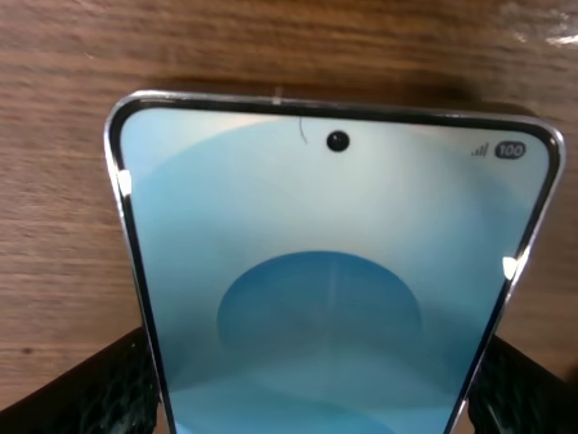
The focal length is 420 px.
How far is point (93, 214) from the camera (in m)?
0.079
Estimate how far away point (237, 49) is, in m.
0.066
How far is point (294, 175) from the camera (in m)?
0.067
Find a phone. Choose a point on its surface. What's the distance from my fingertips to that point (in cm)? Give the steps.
Where the fingertips would meet: pixel (313, 351), depth: about 9.5 cm
Phone: pixel (332, 220), depth: about 7.2 cm
Ahead = object depth - fingertip depth = 7.2 - 9.5 = -2.3 cm
Right of the fingertips: about 0.4 cm
Down from the fingertips: about -3.1 cm
Total distance = sqrt(ahead^2 + right^2 + down^2) = sqrt((-2.3)^2 + 0.4^2 + (-3.1)^2) = 3.9 cm
